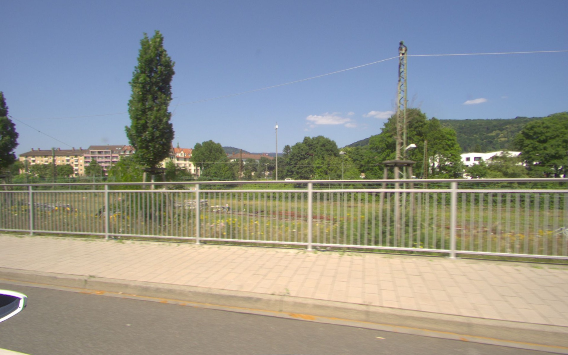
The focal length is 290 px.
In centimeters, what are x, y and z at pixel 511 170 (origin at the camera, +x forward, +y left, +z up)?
(6680, -5230, 282)

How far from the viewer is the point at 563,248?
4983 mm

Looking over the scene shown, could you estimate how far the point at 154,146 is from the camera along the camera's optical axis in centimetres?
847

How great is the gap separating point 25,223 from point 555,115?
94599mm

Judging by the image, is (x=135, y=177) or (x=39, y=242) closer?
(x=39, y=242)

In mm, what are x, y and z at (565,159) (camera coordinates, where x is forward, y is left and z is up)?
(63838, -61737, 4852)

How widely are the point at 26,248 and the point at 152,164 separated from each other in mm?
3688

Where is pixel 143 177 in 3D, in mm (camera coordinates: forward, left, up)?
(8672, 4190, 154)

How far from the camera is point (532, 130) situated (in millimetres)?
69398

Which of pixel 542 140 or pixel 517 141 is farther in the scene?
pixel 517 141

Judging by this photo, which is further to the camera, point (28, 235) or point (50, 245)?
point (28, 235)

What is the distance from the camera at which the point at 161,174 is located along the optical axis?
976 centimetres

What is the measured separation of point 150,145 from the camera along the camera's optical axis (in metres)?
8.48

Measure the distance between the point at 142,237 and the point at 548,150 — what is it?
85.8 m

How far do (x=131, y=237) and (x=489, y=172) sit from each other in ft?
269

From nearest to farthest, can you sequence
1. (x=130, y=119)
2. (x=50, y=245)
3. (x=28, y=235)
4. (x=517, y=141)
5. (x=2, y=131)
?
(x=50, y=245), (x=28, y=235), (x=130, y=119), (x=2, y=131), (x=517, y=141)

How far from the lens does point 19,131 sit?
11.2 m

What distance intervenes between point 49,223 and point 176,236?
330cm

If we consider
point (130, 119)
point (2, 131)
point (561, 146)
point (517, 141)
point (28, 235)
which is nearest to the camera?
point (28, 235)

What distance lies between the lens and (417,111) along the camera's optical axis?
22.1 ft

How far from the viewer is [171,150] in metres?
9.07

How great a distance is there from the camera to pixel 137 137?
332 inches

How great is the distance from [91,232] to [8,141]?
24.1 ft
